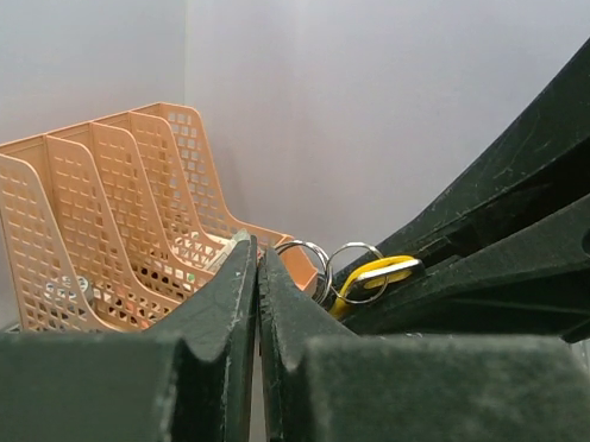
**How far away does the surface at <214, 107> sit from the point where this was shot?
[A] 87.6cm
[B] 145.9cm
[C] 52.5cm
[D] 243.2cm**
A

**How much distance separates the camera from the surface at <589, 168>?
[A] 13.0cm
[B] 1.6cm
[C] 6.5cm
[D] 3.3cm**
A

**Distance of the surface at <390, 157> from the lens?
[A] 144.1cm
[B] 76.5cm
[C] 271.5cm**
B

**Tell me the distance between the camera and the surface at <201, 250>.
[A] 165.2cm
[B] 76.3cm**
B

